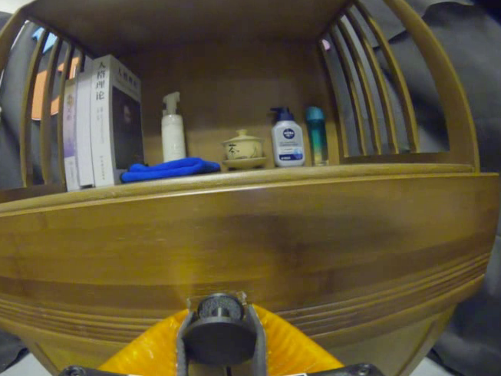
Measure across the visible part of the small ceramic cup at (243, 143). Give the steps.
Physical size ≈ 6.8 cm
Edge pixels: (223, 146), (261, 142)
Size in the image = sqrt((261 - 223)^2 + (146 - 142)^2) = 38 px
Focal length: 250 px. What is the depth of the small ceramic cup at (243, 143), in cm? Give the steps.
Depth = focal length * physical size / size in the image = 250 * 6.8 / 38 = 44.7 cm
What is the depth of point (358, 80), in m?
0.331
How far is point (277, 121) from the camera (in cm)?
44.8
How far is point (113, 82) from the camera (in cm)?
32.7
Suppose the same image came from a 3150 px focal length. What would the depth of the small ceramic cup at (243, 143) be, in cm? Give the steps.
Depth = focal length * physical size / size in the image = 3150 * 6.8 / 38 = 563.7 cm
